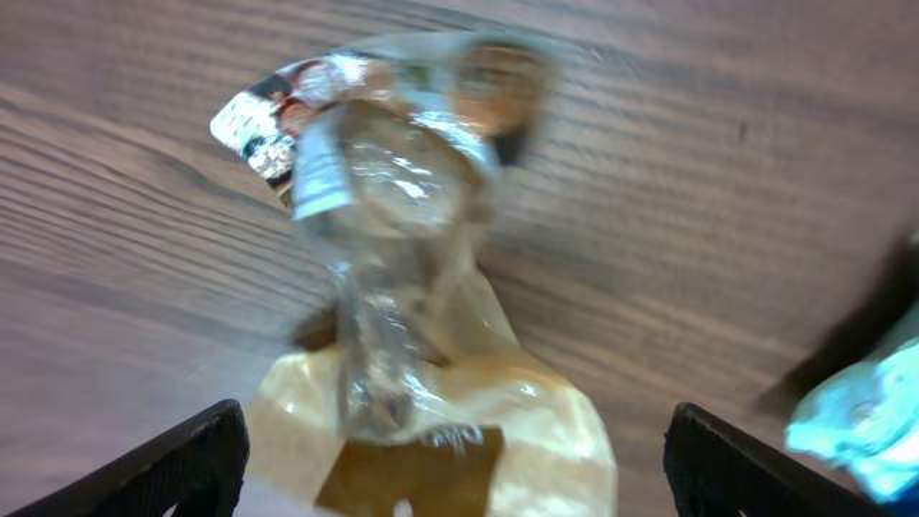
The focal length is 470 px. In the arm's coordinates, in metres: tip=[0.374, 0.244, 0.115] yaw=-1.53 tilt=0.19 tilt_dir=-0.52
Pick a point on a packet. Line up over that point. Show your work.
Packet: at (371, 437)
Going straight down, the gripper lands at: (433, 295)
Error right in the picture ≈ -0.024 m
Error up in the picture ≈ -0.055 m
Picture right, in the arm's axes = (cos(yaw), sin(yaw)) = (cos(-1.53), sin(-1.53)) = (0.041, -0.999)
Picture up, in the arm's axes = (-sin(yaw), cos(yaw)) = (0.999, 0.041)
Move = error right × picture right + error up × picture up = -0.024 × (0.041, -0.999) + (-0.055) × (0.999, 0.041) = (-0.056, 0.022) m
Goal = tip + move = (0.374, 0.244) + (-0.056, 0.022) = (0.318, 0.266) m
Length of the move = √((-0.056)² + 0.022²) = 0.060 m
Already lined up (within 0.02 m)? 0.060 ≥ 0.02, so no
